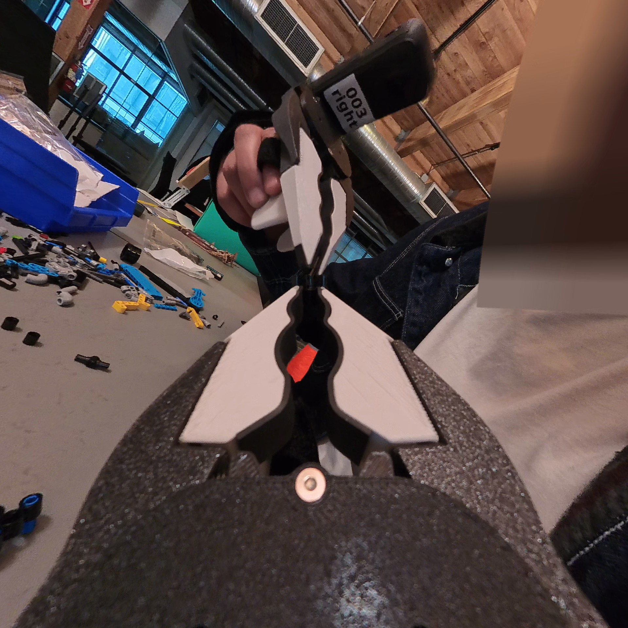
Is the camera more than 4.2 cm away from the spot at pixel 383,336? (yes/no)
Yes.
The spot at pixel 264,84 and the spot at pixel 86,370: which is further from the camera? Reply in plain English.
Depth comparison of the spot at pixel 264,84 and the spot at pixel 86,370: the farther is the spot at pixel 264,84.
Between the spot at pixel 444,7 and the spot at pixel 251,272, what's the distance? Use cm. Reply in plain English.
The distance from the spot at pixel 444,7 to the spot at pixel 251,272 is 303.8 cm.
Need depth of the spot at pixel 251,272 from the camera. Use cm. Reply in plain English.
The depth of the spot at pixel 251,272 is 143.4 cm.
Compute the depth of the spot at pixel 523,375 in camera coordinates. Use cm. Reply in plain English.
In this image, the depth of the spot at pixel 523,375 is roughly 21.3 cm.
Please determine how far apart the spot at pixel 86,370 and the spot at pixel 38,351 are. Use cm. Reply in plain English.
The spot at pixel 86,370 and the spot at pixel 38,351 sit about 3.4 cm from each other.
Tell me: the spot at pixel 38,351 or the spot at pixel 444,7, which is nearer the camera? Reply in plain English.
In the comparison between the spot at pixel 38,351 and the spot at pixel 444,7, the closer to the camera is the spot at pixel 38,351.
